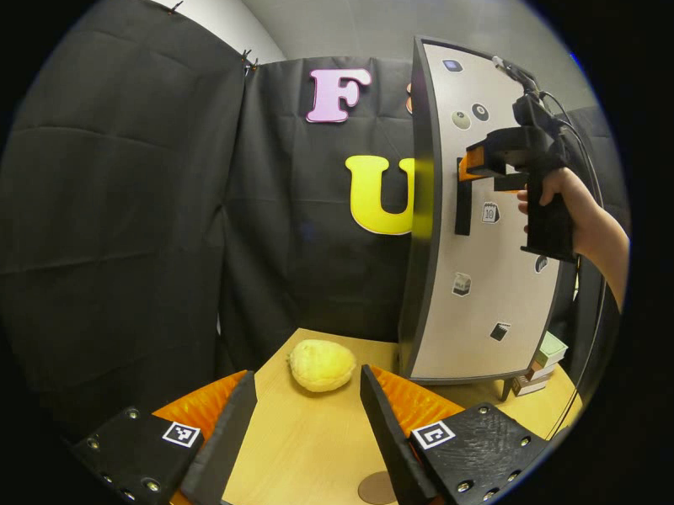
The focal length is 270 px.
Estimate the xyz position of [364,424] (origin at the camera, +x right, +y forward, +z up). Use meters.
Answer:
(0.073, 0.479, -0.434)

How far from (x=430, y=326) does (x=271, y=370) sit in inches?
18.91

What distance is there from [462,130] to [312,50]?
9.095 feet

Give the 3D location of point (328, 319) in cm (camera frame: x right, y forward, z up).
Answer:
(-2.9, 107.1, -31.2)

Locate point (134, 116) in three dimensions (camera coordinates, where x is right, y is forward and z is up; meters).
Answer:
(-0.706, 0.626, 0.551)

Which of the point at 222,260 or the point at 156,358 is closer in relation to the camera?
the point at 156,358

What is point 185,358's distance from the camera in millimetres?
1012

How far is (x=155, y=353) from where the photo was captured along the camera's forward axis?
85.0cm

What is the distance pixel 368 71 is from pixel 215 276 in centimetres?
130.7

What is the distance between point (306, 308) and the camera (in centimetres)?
109.8

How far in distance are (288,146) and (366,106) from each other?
39.1 cm

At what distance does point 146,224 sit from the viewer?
79.7 cm

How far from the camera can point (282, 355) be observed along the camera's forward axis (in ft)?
2.637

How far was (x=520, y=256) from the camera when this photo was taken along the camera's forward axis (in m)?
0.447

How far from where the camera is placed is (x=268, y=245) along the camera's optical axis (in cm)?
110.6

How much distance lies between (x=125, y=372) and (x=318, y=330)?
848 millimetres

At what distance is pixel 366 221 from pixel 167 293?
2.807 ft

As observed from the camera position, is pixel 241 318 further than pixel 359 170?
Yes

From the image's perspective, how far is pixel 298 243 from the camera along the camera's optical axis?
1.061 meters

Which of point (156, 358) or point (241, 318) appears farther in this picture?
point (241, 318)

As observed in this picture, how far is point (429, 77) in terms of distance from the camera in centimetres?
40.9
